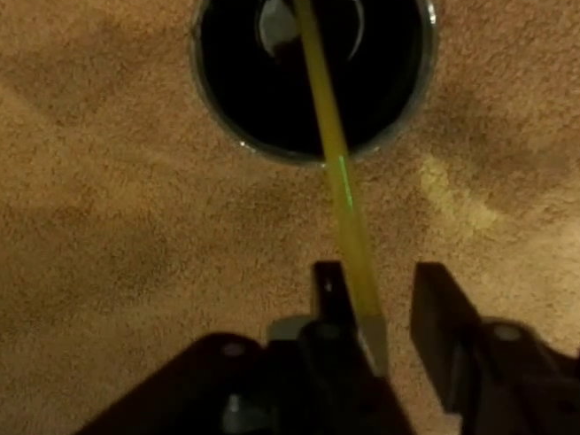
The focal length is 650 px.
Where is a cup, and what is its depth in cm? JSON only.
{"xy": [266, 63], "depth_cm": 26.5}
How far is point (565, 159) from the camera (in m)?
0.290
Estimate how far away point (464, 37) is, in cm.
27.3
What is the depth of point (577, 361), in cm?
12.4
